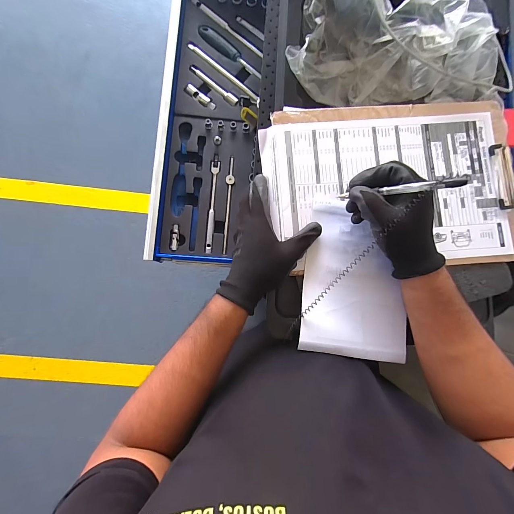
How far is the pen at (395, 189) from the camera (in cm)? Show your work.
Edge pixels: (340, 198), (470, 180)
Actual size across the view ~ 15.8 cm
Size in pixels = sqrt((470 - 340)**2 + (198 - 180)**2) = 131 px
Focal length ~ 270 px
Depth = focal length * actual size / size in pixels = 270 * 15.8 / 131 = 32.6 cm
